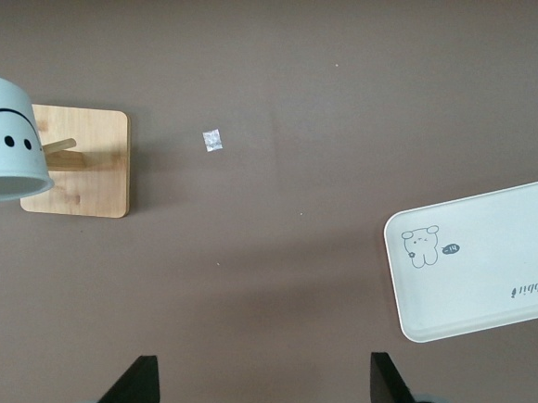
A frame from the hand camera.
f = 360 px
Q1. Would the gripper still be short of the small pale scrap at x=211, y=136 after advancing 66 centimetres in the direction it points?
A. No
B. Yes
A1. A. No

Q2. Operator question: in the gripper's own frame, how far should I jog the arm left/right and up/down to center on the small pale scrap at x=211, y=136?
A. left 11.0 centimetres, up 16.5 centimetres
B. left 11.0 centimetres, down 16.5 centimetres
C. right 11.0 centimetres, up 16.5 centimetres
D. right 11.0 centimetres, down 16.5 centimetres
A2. A. left 11.0 centimetres, up 16.5 centimetres

